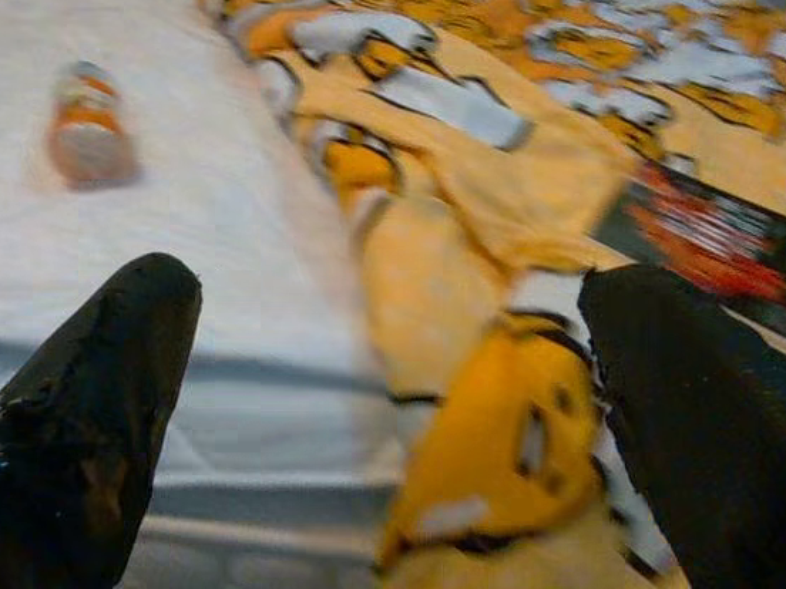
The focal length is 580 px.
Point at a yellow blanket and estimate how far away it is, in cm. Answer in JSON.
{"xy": [395, 47], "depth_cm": 51.6}
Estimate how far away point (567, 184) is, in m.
0.399
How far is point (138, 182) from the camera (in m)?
0.459
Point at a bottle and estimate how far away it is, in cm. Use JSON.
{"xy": [90, 148], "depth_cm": 42.9}
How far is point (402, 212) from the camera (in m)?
0.345
